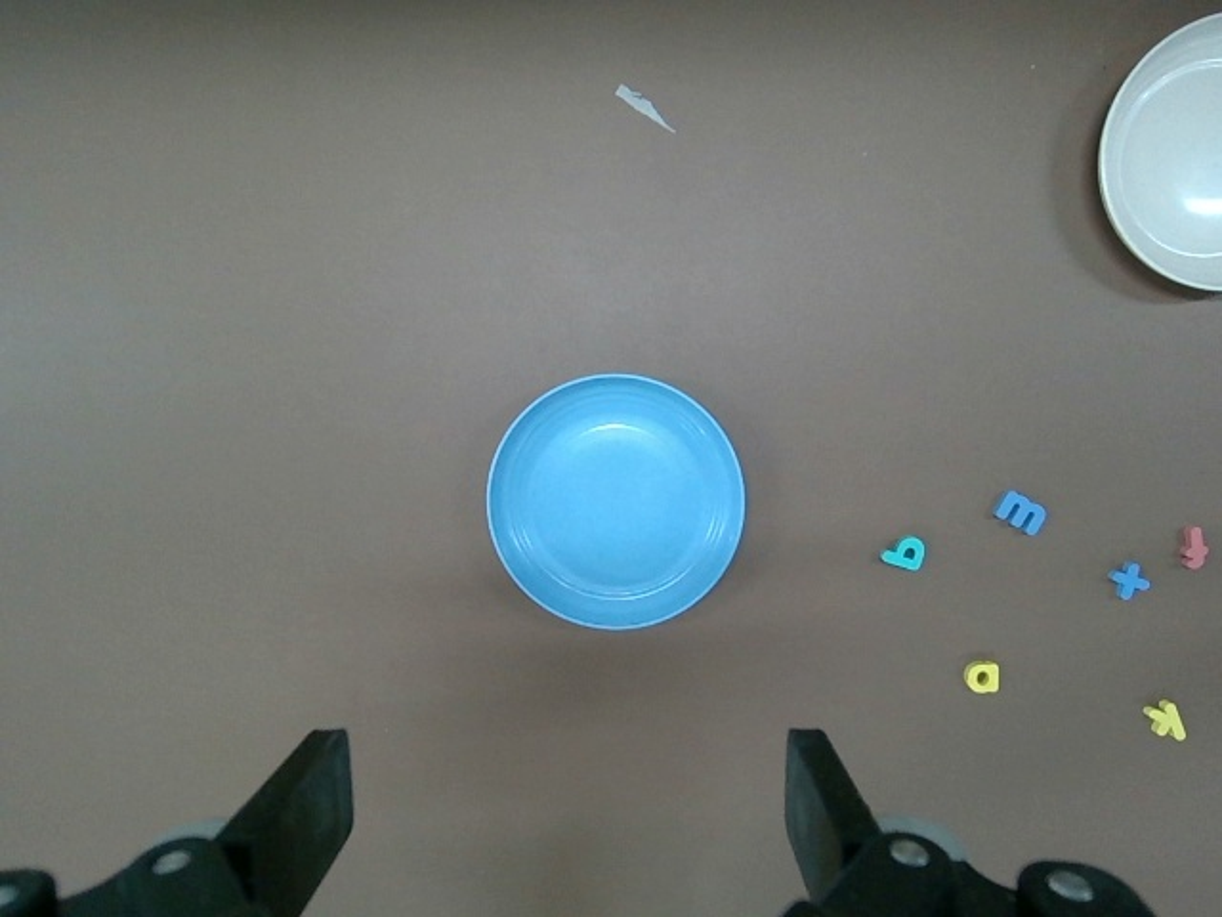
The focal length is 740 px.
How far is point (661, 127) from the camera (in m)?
0.565
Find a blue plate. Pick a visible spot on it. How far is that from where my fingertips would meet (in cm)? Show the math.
Where the fingertips would meet: at (570, 746), depth ≈ 16.4 cm
Blue plate: at (617, 501), depth ≈ 58.6 cm
Forward = object depth - fingertip depth = 58.6 - 16.4 = 42.2 cm
Right of the fingertips ≈ 1.1 cm
Down from the fingertips ≈ -3.5 cm
Total distance = sqrt(forward^2 + right^2 + down^2) = sqrt(42.2^2 + 1.1^2 + (-3.5)^2) = 42.4 cm
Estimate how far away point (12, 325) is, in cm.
59.0
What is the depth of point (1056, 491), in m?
0.583
